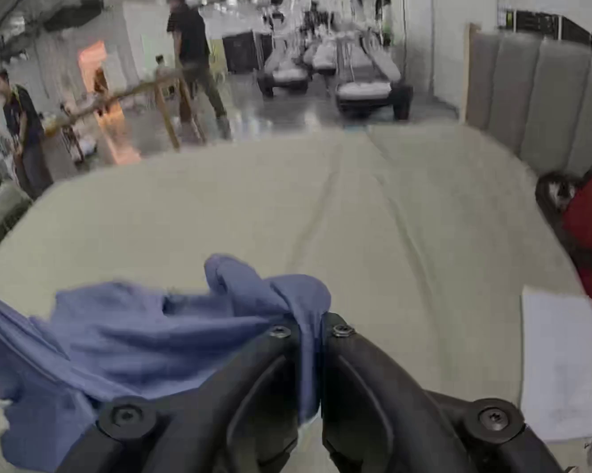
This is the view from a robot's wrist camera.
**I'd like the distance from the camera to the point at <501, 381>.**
190 mm

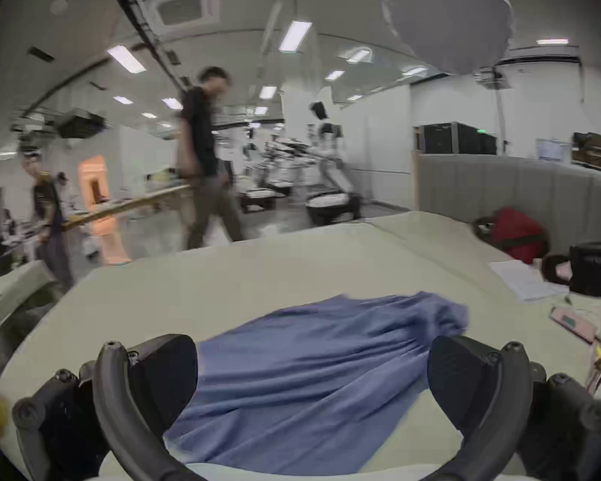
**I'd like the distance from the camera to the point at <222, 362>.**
345 mm

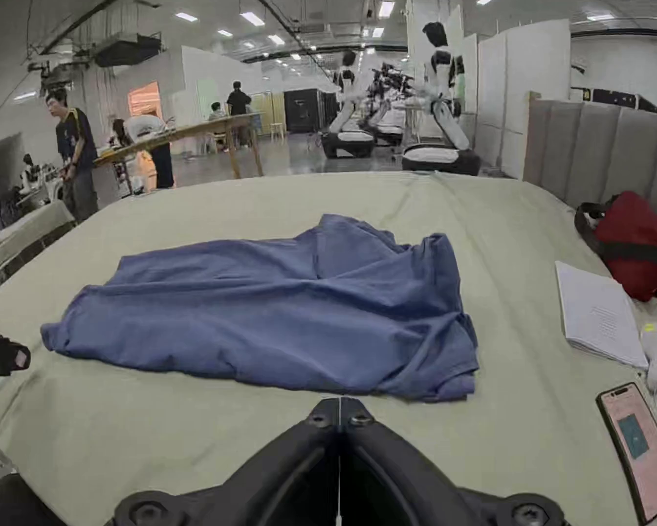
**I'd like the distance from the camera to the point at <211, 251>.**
500 mm

